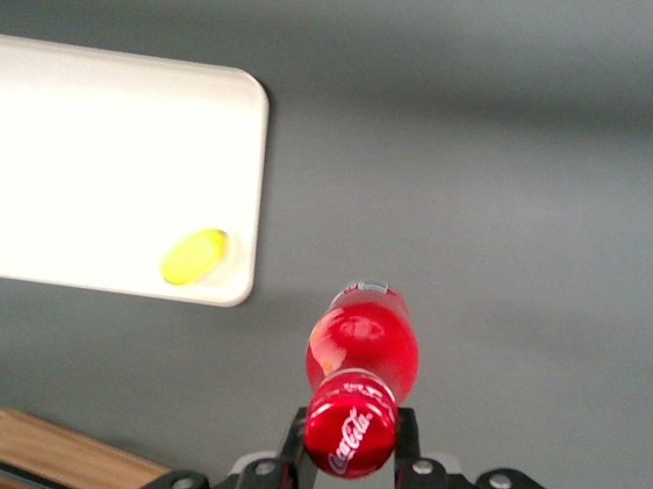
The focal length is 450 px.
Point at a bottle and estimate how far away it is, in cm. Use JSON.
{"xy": [363, 347], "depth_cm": 17.0}
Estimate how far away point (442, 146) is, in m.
0.515
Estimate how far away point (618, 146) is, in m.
0.518
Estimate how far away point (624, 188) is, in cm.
52.6
